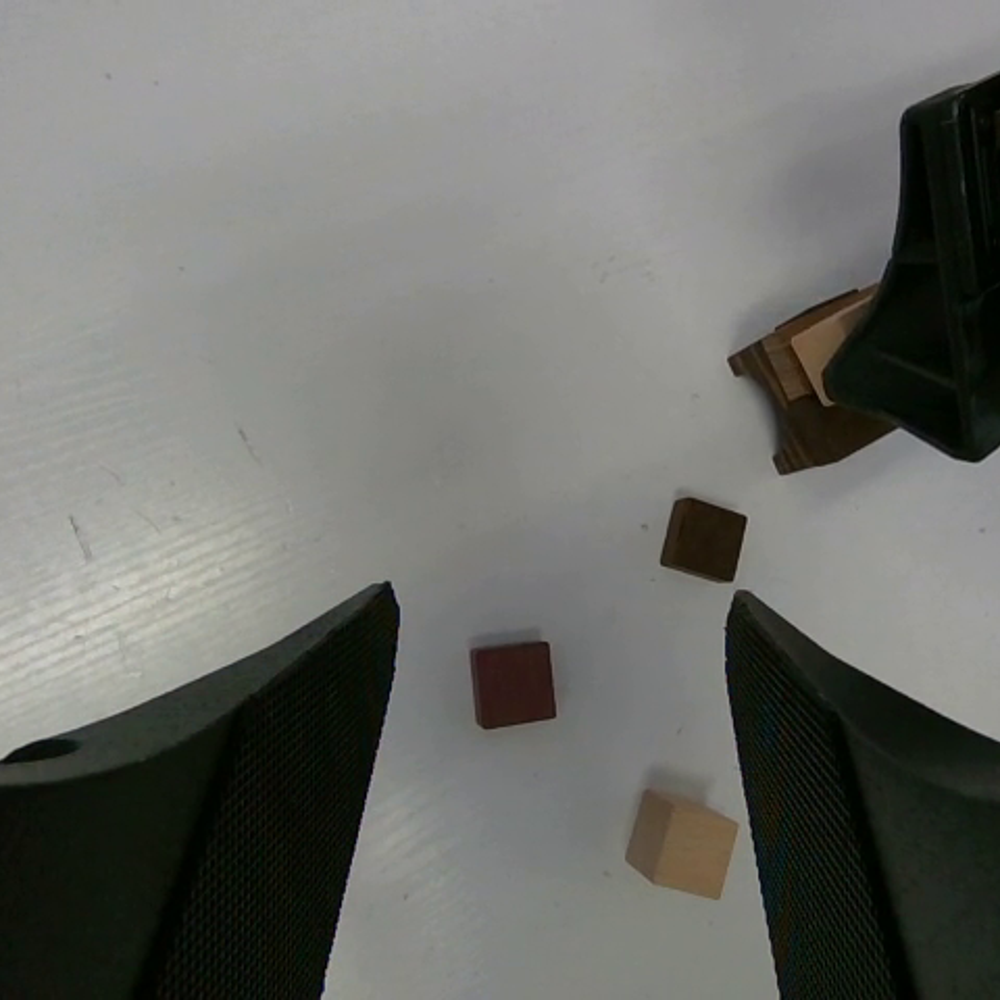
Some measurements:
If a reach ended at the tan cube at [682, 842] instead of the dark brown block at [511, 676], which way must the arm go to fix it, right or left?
Left.
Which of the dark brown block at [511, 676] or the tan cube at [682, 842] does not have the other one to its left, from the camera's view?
The dark brown block.
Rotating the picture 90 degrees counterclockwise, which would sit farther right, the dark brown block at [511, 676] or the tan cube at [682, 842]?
The tan cube.
